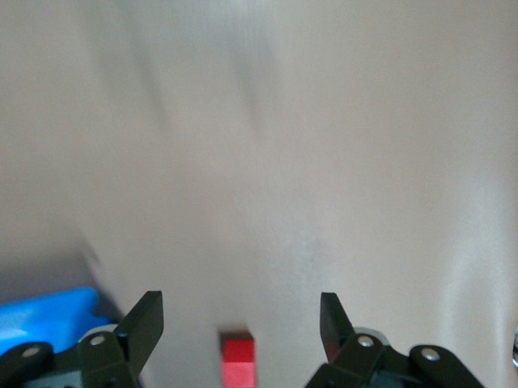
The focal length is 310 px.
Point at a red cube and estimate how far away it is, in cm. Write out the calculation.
Position in the image: (238, 365)
Edge pixels: (222, 363), (254, 363)
Apparent span = 254 - 222 = 32 px
Actual span ≈ 3.4 cm
Distance from the camera = focal length × actual span / apparent span = 310 × 3.4 / 32 = 32.9 cm
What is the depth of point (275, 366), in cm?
38.6
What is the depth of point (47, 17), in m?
0.280
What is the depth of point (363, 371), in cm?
9.0
